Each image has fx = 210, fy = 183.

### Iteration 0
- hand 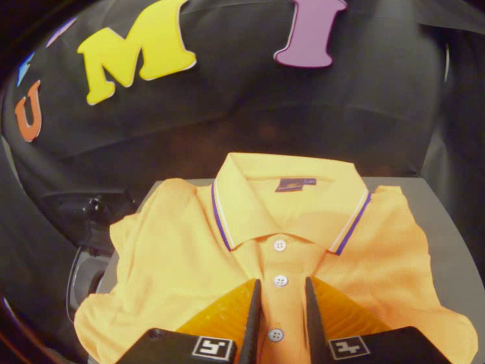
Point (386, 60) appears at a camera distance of 0.326 m.

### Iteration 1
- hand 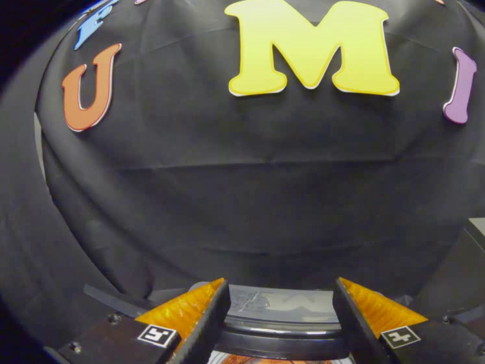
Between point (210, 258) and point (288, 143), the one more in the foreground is point (288, 143).

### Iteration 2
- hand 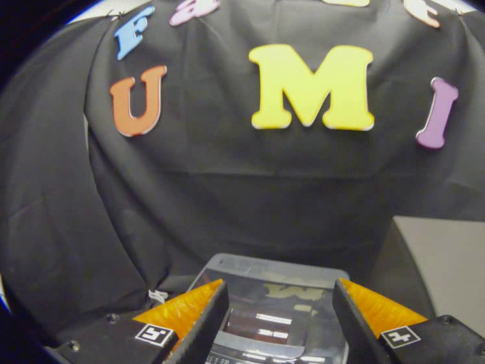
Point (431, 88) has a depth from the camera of 0.287 m.
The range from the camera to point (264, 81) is 0.407 m.
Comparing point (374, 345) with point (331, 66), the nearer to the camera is point (374, 345).
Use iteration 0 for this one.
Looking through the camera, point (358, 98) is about 0.426 m away.
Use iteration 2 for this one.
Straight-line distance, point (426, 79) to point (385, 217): 0.437 m.
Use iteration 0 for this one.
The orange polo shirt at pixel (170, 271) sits 0.133 m from the camera.
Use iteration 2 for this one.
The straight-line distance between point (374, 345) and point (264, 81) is 0.489 m.
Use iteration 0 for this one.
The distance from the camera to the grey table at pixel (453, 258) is 0.100 m.
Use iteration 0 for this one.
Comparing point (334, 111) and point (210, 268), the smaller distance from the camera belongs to point (210, 268).
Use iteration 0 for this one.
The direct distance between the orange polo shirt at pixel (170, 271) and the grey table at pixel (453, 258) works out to 0.242 m.
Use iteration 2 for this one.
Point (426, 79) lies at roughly 0.283 m from the camera.
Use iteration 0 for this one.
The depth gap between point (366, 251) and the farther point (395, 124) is 0.292 m.
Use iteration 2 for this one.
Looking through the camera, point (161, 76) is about 0.475 m away.
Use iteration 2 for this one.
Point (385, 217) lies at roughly 0.444 m from the camera.
